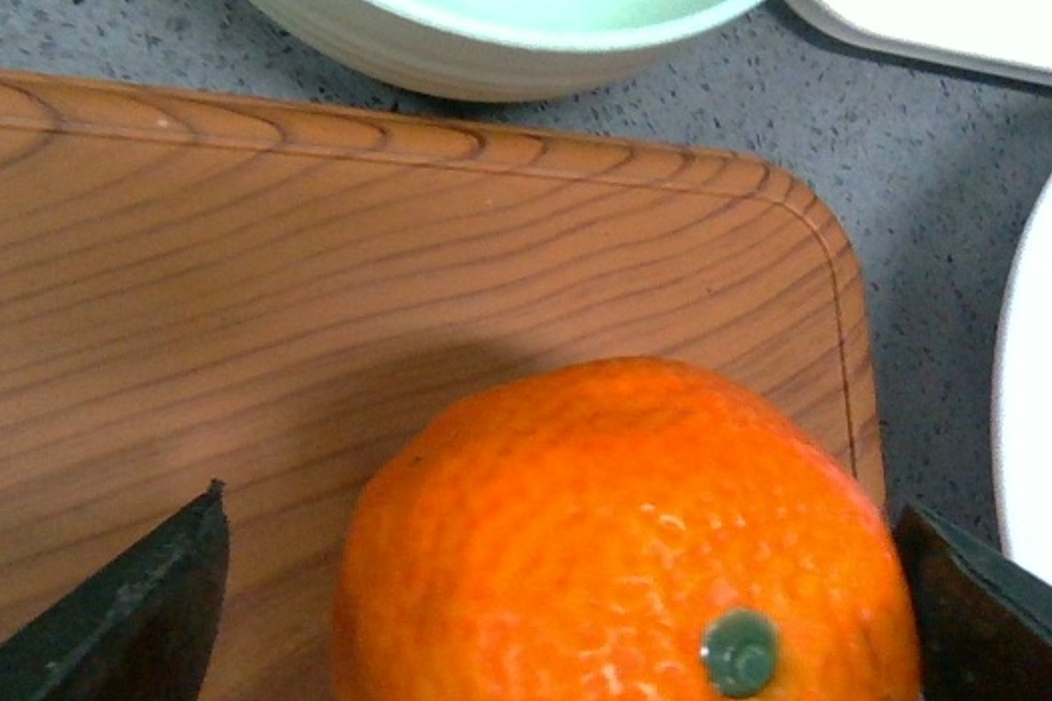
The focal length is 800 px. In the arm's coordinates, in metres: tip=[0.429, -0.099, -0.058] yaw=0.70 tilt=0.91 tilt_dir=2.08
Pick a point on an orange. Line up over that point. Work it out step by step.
Orange: pixel (616, 611)
Going straight down, the gripper lands at: (557, 527)
Gap right in the picture ≈ -0.002 m
Gap up in the picture ≈ -0.012 m
Picture right, in the arm's axes = (cos(yaw), sin(yaw)) = (cos(0.70), sin(0.70)) = (0.765, 0.644)
Picture up, in the arm's axes = (-sin(yaw), cos(yaw)) = (-0.644, 0.765)
Move = gap right × picture right + gap up × picture up = -0.002 × (0.765, 0.644) + (-0.012) × (-0.644, 0.765) = (0.006, -0.010) m
Target = tip + move = (0.429, -0.099) + (0.006, -0.010) = (0.435, -0.109) m
Distance to move = √(0.006² + (-0.010)²) = 0.012 m
Lined up to begin with (within 0.02 m)? 0.012 < 0.02, so yes
